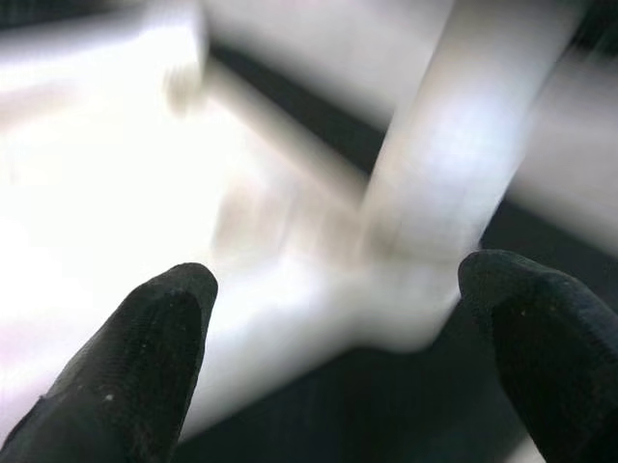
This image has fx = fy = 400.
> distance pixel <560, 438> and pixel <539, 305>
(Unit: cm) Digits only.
2.2
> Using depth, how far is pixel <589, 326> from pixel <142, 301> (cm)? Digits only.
7.7
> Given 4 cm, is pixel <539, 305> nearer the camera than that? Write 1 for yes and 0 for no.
0
